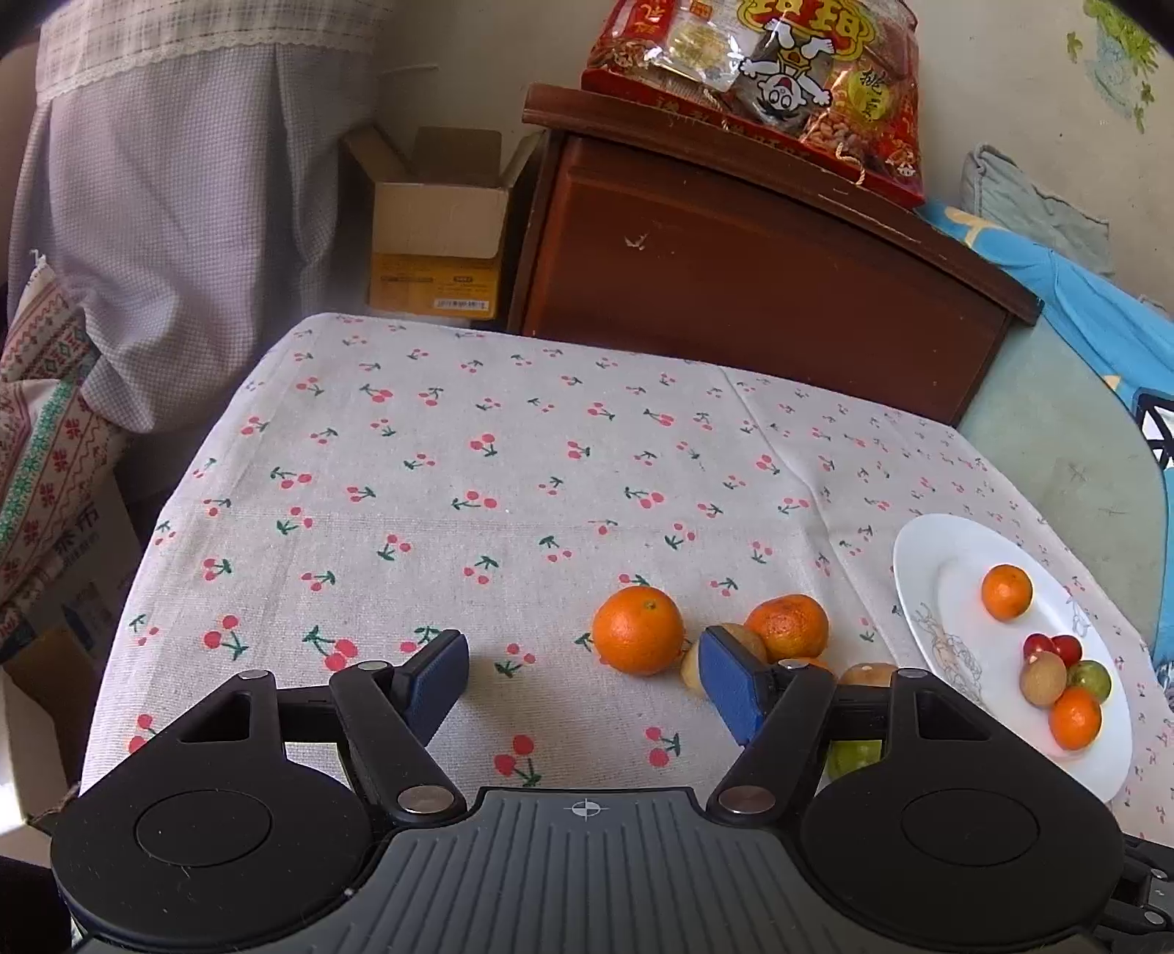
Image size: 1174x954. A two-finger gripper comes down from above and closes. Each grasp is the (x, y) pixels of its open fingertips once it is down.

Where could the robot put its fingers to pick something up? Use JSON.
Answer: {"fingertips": [[619, 583], [648, 719]]}

